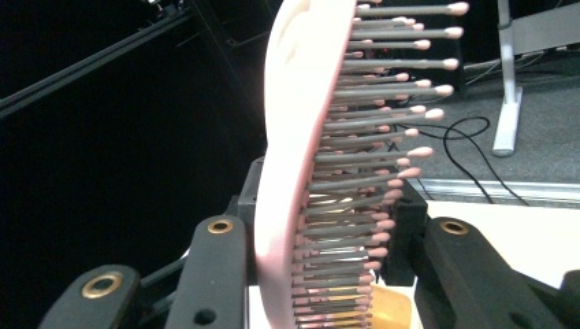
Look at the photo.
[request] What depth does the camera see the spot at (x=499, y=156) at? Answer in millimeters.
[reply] The camera is 1173 mm from the spot at (x=499, y=156).
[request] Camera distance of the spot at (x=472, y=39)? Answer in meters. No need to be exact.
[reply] Looks like 1.45 m.
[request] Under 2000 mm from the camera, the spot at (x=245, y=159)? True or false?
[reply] true
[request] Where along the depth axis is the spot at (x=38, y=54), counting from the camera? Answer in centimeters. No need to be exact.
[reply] About 88 cm from the camera.
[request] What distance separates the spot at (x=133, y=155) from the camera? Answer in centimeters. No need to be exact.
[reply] Its depth is about 107 cm.
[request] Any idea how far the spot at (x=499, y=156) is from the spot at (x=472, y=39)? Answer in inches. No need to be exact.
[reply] approx 26 in
